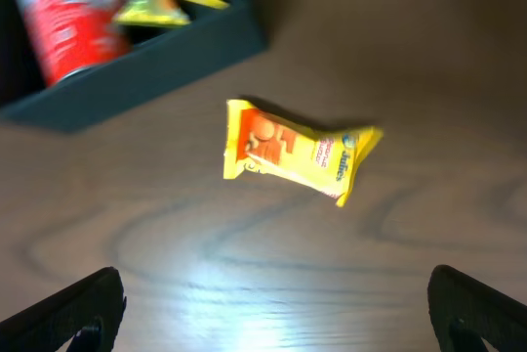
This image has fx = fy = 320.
Please estimate the fingertips' distance from the yellow-orange snack packet at (275, 147).
15.5cm
What's the left-right and up-down distance between where the gripper is pointing and the red can?
14.1cm to the left, 6.5cm up
Along the gripper's forward direction, how far do the fingertips have left to the red can?
17.3cm
